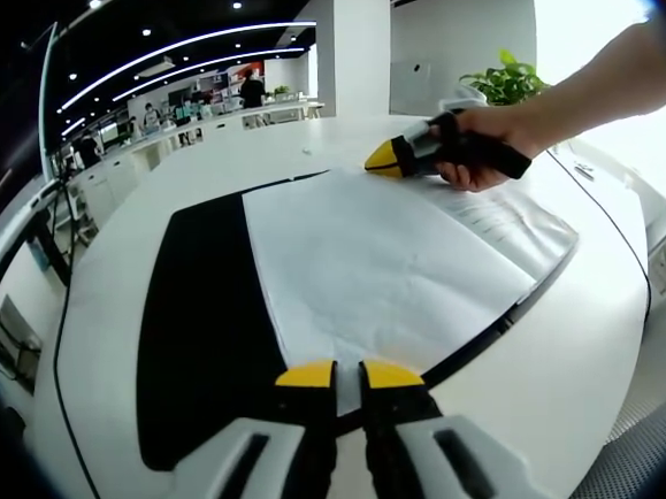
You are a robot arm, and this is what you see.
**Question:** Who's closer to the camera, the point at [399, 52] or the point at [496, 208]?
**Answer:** the point at [496, 208]

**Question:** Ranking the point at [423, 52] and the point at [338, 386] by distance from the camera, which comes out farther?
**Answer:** the point at [423, 52]

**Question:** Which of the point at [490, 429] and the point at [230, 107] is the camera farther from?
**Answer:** the point at [230, 107]

